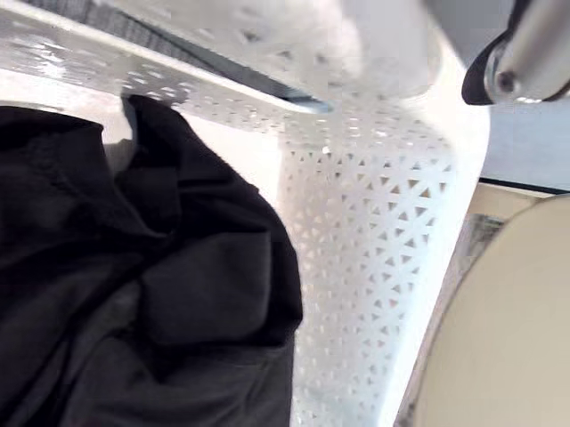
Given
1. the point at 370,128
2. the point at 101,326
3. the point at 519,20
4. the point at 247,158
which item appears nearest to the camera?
the point at 519,20

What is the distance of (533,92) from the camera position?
0.08 m

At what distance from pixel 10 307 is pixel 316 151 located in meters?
0.18

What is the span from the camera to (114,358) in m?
0.10

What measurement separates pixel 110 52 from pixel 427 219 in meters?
0.17

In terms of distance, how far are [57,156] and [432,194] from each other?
0.589ft

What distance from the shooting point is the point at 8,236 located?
0.10 m

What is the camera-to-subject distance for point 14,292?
0.09 meters

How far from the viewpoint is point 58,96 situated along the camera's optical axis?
0.13 metres

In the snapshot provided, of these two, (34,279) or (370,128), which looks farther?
(370,128)

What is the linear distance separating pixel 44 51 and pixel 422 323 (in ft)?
0.73

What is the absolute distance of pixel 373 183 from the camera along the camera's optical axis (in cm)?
17.6

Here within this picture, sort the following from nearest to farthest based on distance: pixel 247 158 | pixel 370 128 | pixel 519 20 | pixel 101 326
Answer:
pixel 519 20
pixel 101 326
pixel 370 128
pixel 247 158

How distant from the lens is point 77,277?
3.98 inches

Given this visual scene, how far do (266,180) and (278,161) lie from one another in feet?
0.06

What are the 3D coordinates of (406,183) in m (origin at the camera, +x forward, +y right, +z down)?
(0.161, 0.067, -0.021)

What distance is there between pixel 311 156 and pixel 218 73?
3.77 inches

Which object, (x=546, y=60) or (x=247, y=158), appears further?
(x=247, y=158)

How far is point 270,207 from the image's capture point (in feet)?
0.45

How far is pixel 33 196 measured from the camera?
10.8cm

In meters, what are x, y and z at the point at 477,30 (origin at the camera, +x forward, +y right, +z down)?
(0.143, 0.097, -0.100)

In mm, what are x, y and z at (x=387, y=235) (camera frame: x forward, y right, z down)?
(170, 59, 10)

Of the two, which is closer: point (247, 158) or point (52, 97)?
point (52, 97)
